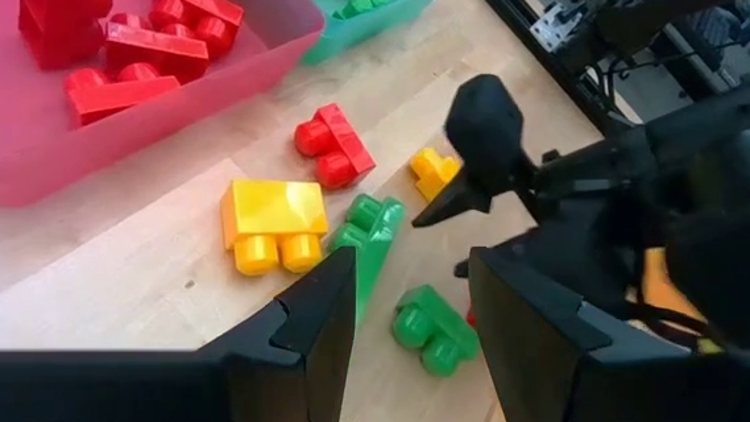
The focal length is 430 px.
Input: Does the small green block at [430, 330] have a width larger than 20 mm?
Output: Yes
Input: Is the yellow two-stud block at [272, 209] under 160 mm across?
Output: Yes
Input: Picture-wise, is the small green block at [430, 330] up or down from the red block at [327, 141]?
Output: Down
